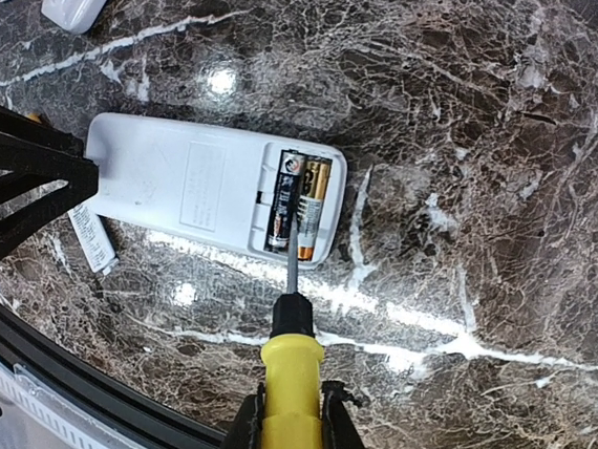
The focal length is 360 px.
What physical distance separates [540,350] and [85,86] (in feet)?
0.97

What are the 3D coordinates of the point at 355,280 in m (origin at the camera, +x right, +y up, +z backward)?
(0.026, -0.026, -0.166)

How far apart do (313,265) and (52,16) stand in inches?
8.28

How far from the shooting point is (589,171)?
13.2 cm

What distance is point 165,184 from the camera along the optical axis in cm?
15.7

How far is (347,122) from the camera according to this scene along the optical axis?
153 millimetres

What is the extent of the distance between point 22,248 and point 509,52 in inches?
12.98

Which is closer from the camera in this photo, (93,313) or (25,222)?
(25,222)

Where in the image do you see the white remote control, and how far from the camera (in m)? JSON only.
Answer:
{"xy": [191, 185], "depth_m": 0.155}

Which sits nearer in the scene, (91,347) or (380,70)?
(380,70)

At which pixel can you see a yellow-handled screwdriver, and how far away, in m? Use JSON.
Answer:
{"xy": [293, 378], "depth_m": 0.087}

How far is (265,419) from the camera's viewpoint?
0.08 m

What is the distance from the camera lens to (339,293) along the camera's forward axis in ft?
0.55

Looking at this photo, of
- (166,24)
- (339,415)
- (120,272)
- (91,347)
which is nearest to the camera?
(339,415)

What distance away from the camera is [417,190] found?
152 mm

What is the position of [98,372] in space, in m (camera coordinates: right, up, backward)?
(-0.146, -0.108, -0.219)

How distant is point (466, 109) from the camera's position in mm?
141

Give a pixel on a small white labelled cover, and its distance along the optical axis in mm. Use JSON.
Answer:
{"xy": [92, 238], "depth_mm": 188}

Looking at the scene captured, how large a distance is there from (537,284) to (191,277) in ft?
0.58

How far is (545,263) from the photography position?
144mm
